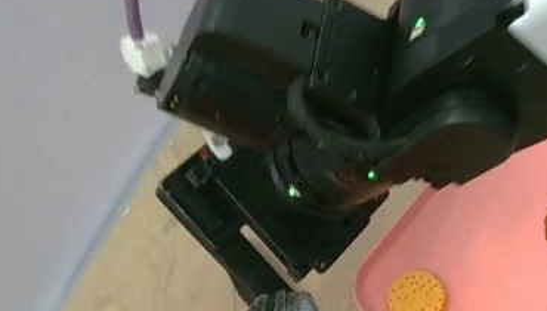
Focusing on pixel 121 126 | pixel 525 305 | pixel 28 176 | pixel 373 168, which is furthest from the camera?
pixel 121 126

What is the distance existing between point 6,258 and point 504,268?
1.563 feet

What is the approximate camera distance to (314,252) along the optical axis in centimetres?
35.2

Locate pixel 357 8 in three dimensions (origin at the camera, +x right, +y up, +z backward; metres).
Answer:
(0.035, 0.060, -0.264)

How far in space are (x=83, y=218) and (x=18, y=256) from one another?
0.259 feet

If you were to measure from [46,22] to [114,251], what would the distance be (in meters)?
0.24

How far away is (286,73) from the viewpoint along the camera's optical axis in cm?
24.4

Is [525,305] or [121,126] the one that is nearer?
[525,305]

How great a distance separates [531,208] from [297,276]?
24.4 cm

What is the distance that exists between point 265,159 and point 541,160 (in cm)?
29.2

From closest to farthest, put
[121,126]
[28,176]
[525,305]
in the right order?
[525,305] < [28,176] < [121,126]

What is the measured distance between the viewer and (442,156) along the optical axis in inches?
8.86

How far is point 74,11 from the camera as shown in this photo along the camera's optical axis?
25.92 inches

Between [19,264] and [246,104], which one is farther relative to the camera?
[19,264]

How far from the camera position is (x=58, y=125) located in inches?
26.20

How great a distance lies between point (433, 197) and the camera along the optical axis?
54.0 cm

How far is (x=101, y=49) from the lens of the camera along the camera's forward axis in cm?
68.8

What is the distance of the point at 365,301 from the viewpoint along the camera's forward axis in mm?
515

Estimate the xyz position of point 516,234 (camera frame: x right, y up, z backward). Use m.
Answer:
(0.194, -0.063, -0.490)

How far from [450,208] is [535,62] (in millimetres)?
348

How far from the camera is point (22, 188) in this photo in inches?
25.47

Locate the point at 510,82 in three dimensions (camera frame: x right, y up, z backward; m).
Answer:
(0.078, 0.024, -0.204)
